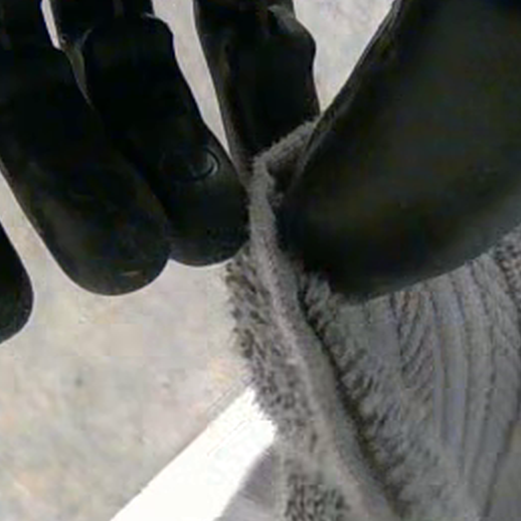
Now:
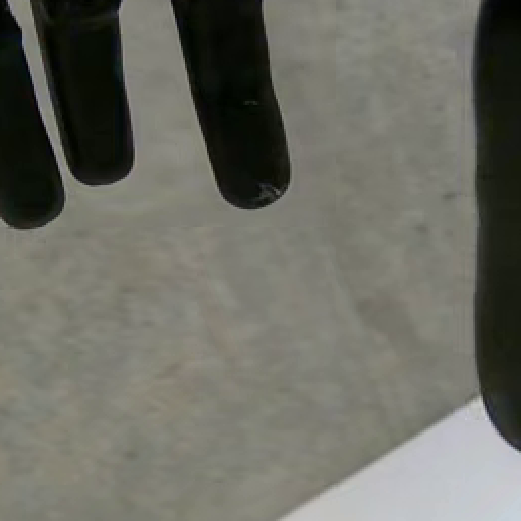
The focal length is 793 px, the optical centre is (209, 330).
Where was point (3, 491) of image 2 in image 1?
out of view
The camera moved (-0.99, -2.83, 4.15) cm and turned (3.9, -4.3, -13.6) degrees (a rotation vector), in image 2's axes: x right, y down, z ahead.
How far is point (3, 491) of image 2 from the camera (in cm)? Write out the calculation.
Match in image 1: out of view, so can't triangulate
Estimated depth ≈ 55.1 cm
